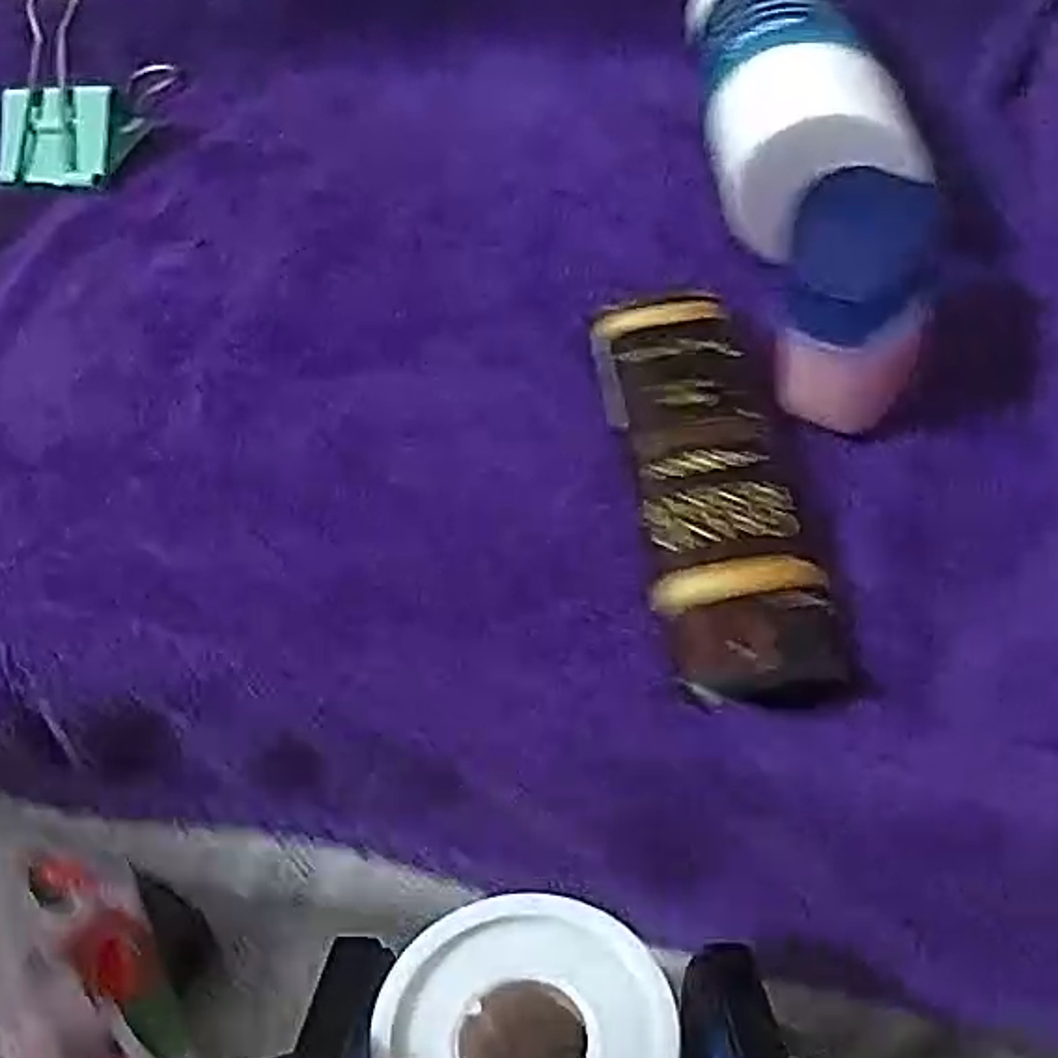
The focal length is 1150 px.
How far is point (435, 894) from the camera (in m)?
0.147
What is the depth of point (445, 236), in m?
0.212
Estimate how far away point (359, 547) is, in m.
0.175
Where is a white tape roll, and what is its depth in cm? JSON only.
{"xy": [521, 1027], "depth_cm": 10.6}
